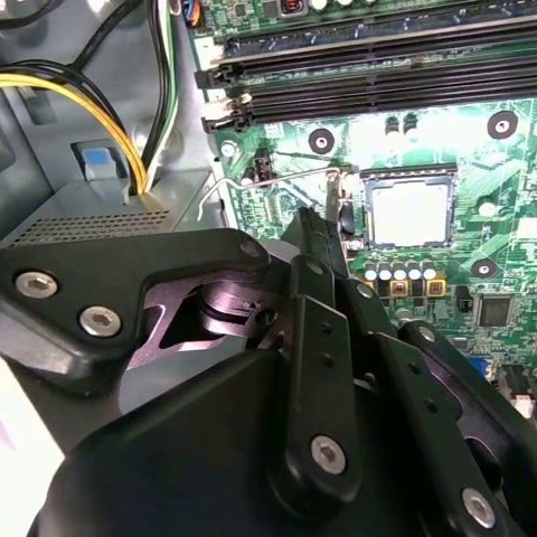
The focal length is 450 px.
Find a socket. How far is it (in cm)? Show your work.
Location: (370, 185)
Opposite edges: (366, 209), (454, 205)
Apparent size = √((454 − 366)² + (209 − 205)²) = 88 px
Actual size ≈ 4.0 cm
Distance from the camera = focal length × actual size / apparent size = 450 × 4.0 / 88 = 20.5 cm
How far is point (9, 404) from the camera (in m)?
0.068
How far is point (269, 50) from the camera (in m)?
0.157
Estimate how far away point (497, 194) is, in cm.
20.0
